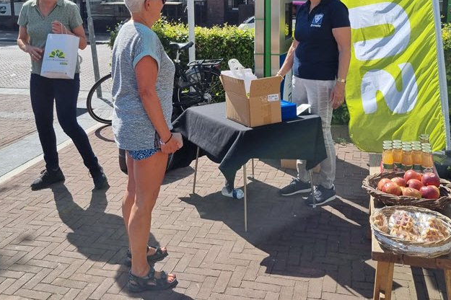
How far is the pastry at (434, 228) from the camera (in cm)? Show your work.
Opposite edges: (421, 233), (448, 233)
Actual size ≈ 14.8 cm
Size in pixels = 448 − 421 = 27 px
Focal length ≈ 510 px
Depth = focal length × actual size / size in pixels = 510 × 14.8 / 27 = 279.6 cm
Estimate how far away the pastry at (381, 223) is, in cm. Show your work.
Opposite edges: (372, 214), (388, 230)
Actual size ≈ 13.3 cm
Size in pixels = √((388 − 372)² + (230 − 214)²) = 23 px
Depth = focal length × actual size / size in pixels = 510 × 13.3 / 23 = 294.9 cm
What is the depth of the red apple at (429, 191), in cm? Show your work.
Opposite edges: (420, 192), (439, 192)
Actual size ≈ 12.2 cm
Size in pixels = 439 − 420 = 19 px
Depth = focal length × actual size / size in pixels = 510 × 12.2 / 19 = 327.5 cm
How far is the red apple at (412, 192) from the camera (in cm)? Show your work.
Opposite edges: (401, 191), (421, 194)
Actual size ≈ 12.2 cm
Size in pixels = √((421 − 401)² + (194 − 191)²) = 20 px
Depth = focal length × actual size / size in pixels = 510 × 12.2 / 20 = 311.1 cm
